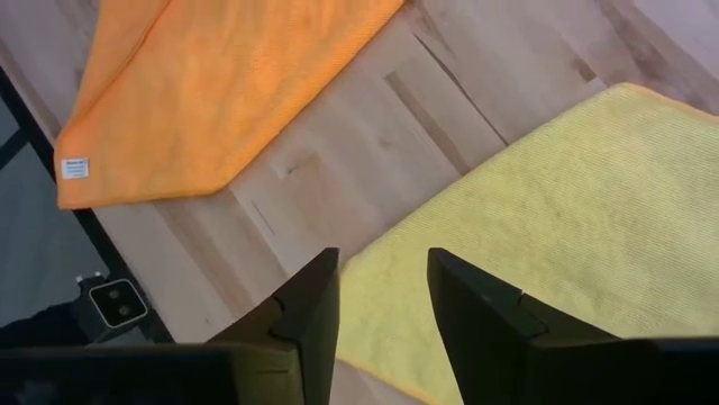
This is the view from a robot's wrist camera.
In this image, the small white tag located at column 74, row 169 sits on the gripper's left.
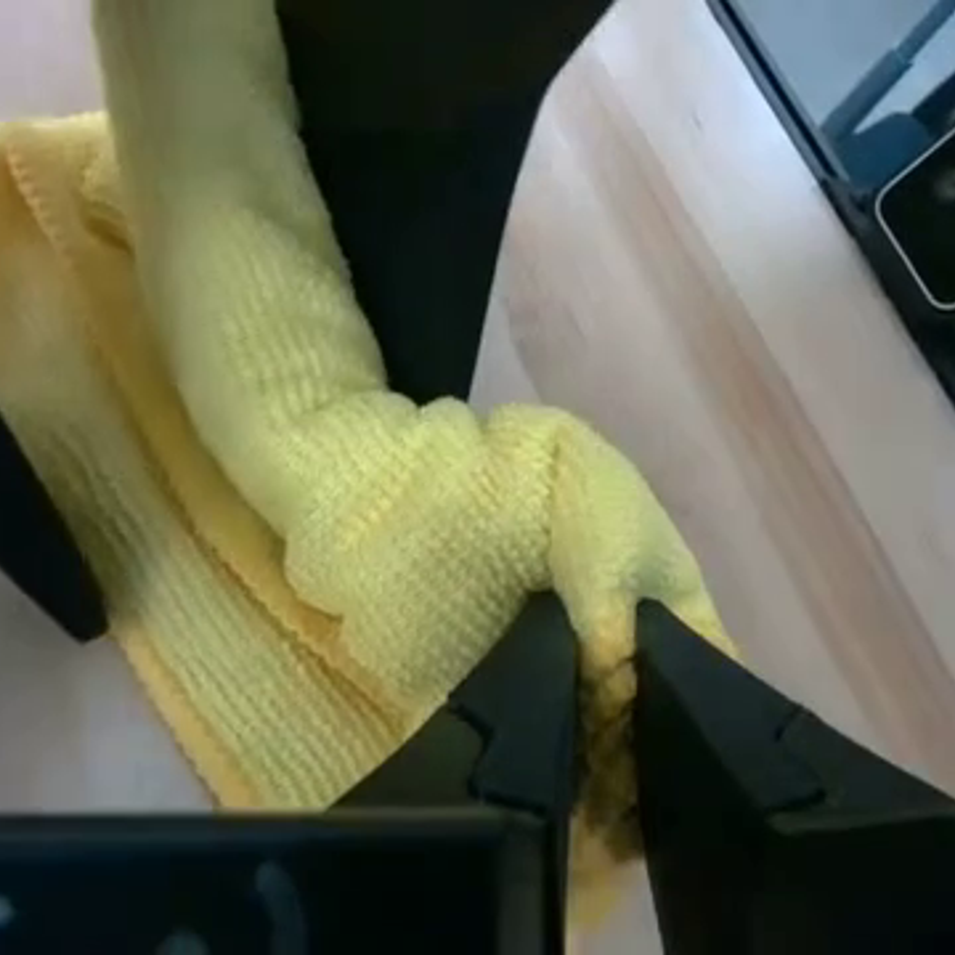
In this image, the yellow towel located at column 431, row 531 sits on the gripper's left.
